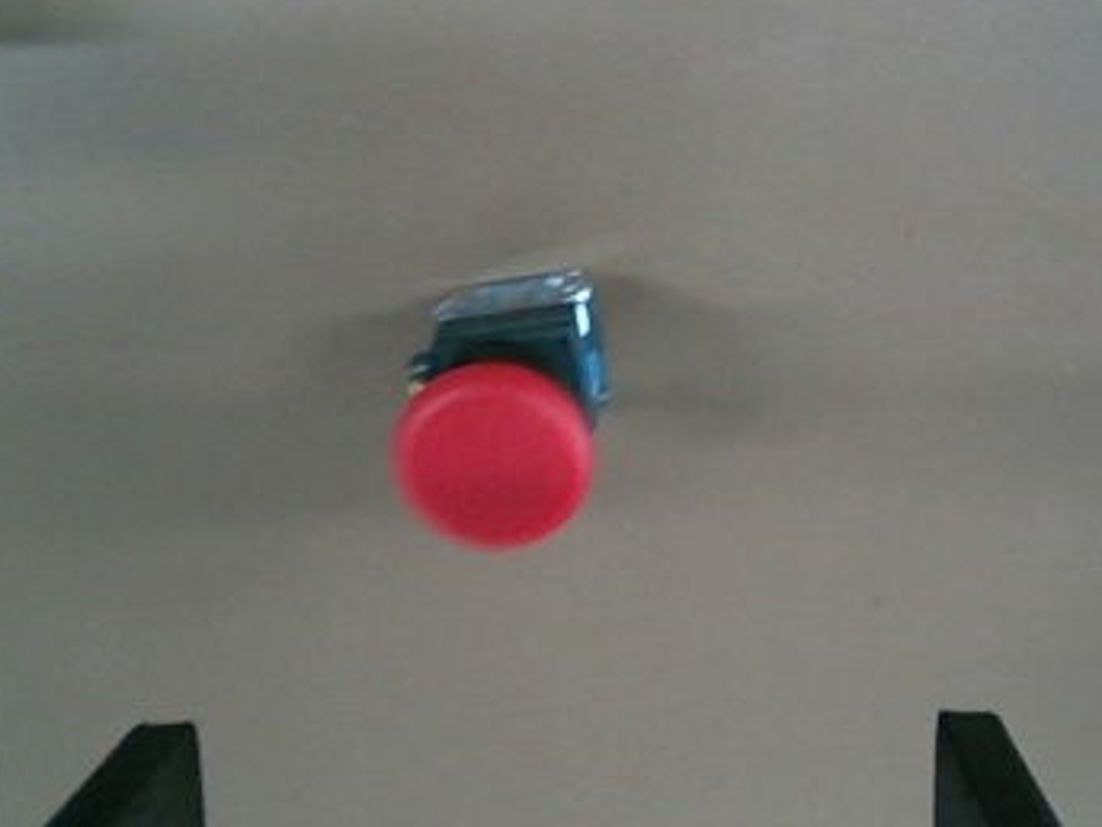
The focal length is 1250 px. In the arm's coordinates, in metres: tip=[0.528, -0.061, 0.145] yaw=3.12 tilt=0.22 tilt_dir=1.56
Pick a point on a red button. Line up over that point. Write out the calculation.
Red button: at (491, 440)
Where the gripper would land: (605, 393)
Error right in the image ≈ -0.020 m
Error up in the image ≈ 0.008 m (as if seen from straight overhead; perspective puts the point's pixel below the landing spot)
Image right, in the arm's axes = (cos(yaw), sin(yaw)) = (cos(3.12), sin(3.12)) = (-1.000, 0.022)
Image up, in the arm's axes = (-sin(yaw), cos(yaw)) = (-0.022, -1.000)
Move = error right × image right + error up × image up = -0.020 × (-1.000, 0.022) + 0.008 × (-0.022, -1.000) = (0.020, -0.008) m
Goal = tip + move = (0.528, -0.061) + (0.020, -0.008) = (0.548, -0.069) m
Distance to move = √(0.020² + (-0.008)²) = 0.022 m
Lined up to begin with (within 0.02 m)? 0.022 ≥ 0.02, so no
